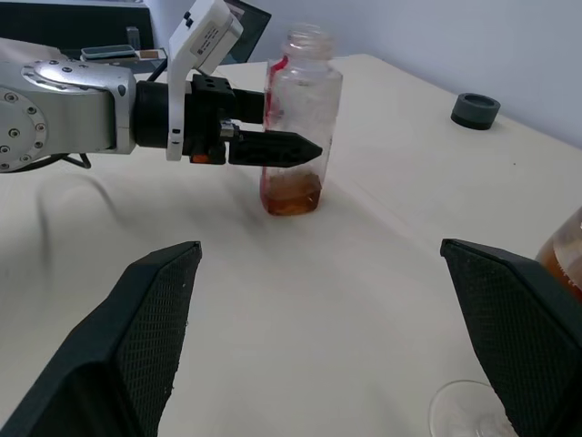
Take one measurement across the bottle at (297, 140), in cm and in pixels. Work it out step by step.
Real size ≈ 16.0 cm
Edges: (289, 214), (310, 25)
Apparent size = √((310 − 289)² + (214 − 25)²) = 190 px
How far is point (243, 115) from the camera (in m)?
0.317
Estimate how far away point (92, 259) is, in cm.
27.1
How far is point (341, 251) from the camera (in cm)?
30.7
